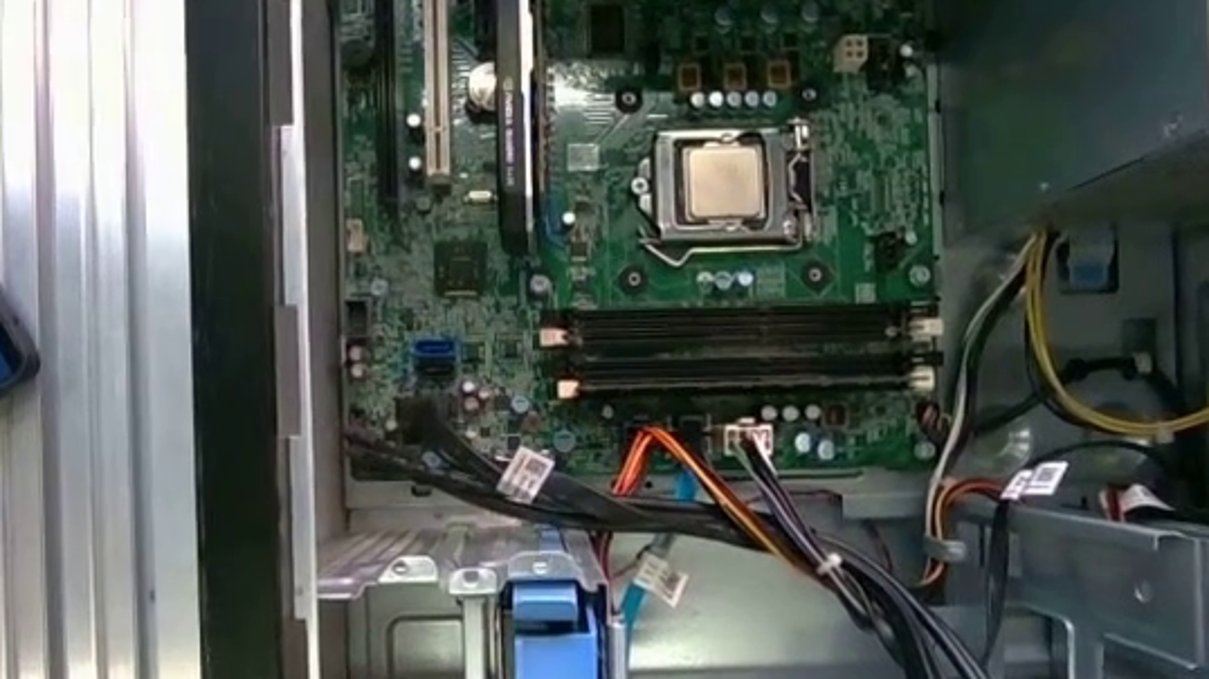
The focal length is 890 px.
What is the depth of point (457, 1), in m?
0.36
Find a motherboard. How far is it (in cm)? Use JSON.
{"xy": [641, 201], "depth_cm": 36.5}
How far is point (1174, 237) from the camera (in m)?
0.38
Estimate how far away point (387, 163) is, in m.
0.36
